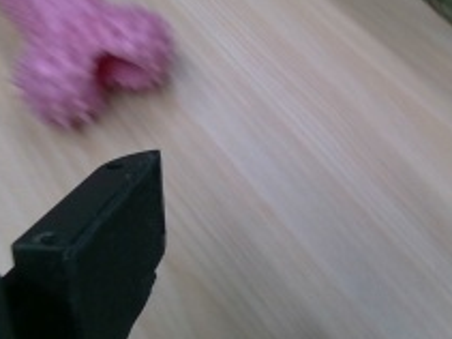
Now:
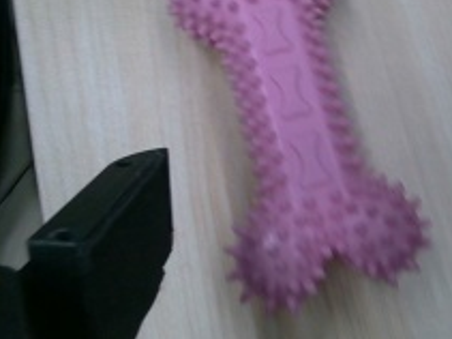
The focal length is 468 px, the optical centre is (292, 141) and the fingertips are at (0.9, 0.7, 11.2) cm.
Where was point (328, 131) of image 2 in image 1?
out of view
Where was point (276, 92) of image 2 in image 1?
out of view
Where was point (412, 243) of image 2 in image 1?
[165, 41]
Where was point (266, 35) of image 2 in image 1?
out of view
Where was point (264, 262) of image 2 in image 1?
[46, 89]
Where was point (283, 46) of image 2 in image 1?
out of view
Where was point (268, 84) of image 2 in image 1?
out of view
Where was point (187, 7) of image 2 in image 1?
out of view
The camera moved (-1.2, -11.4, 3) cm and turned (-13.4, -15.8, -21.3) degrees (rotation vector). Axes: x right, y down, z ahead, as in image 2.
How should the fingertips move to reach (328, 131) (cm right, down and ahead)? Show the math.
Match in image 1: out of view, so can't triangulate
Estimated depth ≈ 13.8 cm
Right of the camera = (x - centre x) * depth / focal length = (328 - 292) * 13.8 / 468 = 1.1 cm
Down from the camera = (y - centre y) * depth / focal length = (131 - 141) * 13.8 / 468 = -0.3 cm
From the fingertips = (right, down, depth) - fingertips = (1.1, -0.3, 13.8) - (0.9, 0.7, 11.2) = (0.2, -1.0, 2.6) cm
If I closed now, would that point be between the fingertips? no
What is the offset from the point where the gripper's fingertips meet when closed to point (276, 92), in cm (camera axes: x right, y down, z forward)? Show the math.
Match in image 1: out of view, so can't triangulate
Estimated depth ≈ 14.2 cm
Right of the camera = (x - centre x) * depth / focal length = (276 - 292) * 14.2 / 468 = -0.5 cm
Down from the camera = (y - centre y) * depth / focal length = (92 - 141) * 14.2 / 468 = -1.5 cm
From the fingertips = (right, down, depth) - fingertips = (-0.5, -1.5, 14.2) - (0.9, 0.7, 11.2) = (-1.4, -2.2, 3.0) cm
If I closed now, would that point be between the fingertips? no
